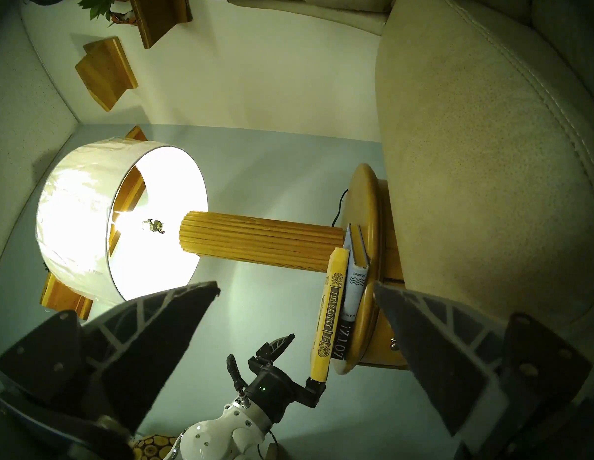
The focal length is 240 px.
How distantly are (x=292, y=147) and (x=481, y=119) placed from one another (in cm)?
124.4

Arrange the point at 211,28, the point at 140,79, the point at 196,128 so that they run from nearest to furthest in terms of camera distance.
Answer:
the point at 211,28 < the point at 140,79 < the point at 196,128

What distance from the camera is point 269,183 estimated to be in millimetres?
1179

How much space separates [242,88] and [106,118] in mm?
1054

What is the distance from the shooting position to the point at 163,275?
787 millimetres

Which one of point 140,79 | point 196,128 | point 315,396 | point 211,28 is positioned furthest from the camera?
point 196,128

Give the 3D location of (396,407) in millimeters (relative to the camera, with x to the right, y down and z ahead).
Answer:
(333, 597, 733)

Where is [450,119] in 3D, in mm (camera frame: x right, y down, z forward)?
(95, -68, 137)

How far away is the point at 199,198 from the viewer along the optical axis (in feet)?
2.725

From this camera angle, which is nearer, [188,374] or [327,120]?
[188,374]

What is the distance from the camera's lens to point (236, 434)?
0.987 ft

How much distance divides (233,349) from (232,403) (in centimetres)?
52.0

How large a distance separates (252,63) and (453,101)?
113.5 cm

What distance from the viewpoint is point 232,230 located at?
0.592m

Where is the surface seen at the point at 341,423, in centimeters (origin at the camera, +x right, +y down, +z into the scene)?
(14.5, 63.1, 71.6)

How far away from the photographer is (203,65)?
1.026m

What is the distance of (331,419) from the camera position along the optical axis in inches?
28.44

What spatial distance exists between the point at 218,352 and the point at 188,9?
133.6 centimetres

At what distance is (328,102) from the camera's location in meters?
1.128

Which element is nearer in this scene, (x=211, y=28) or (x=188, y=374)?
(x=188, y=374)

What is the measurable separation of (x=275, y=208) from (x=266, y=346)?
28.43 inches

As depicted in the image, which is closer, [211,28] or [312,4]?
[312,4]

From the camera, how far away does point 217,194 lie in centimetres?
115.2
